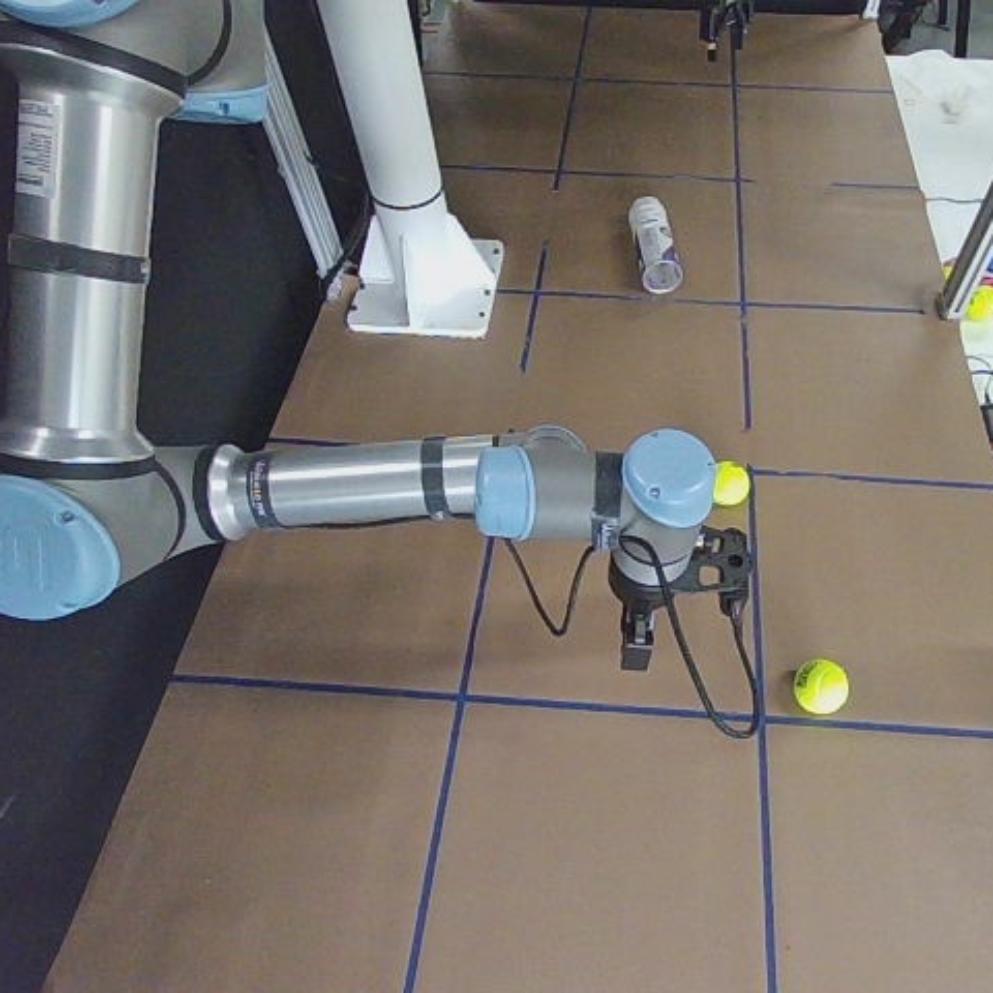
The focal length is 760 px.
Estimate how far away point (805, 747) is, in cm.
98.4
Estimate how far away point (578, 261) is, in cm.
153.3
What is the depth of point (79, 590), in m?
0.574
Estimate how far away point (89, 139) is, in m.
0.537
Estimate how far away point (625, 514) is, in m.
0.611
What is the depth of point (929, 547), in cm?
115.4
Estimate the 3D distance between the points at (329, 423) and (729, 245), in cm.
85.9
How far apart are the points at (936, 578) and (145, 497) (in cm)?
100.4
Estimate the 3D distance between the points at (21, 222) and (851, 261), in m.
1.363
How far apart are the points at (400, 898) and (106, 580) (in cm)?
52.5
